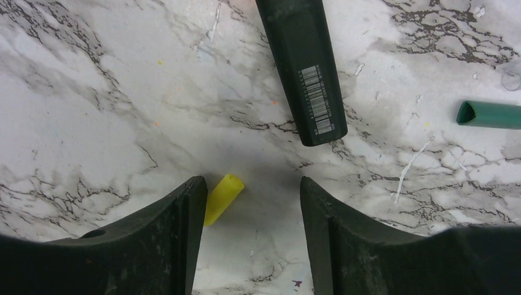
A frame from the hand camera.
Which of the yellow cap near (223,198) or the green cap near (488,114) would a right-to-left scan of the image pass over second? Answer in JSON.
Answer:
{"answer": "the yellow cap"}
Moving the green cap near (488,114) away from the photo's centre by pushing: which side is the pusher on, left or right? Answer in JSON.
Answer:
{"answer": "left"}
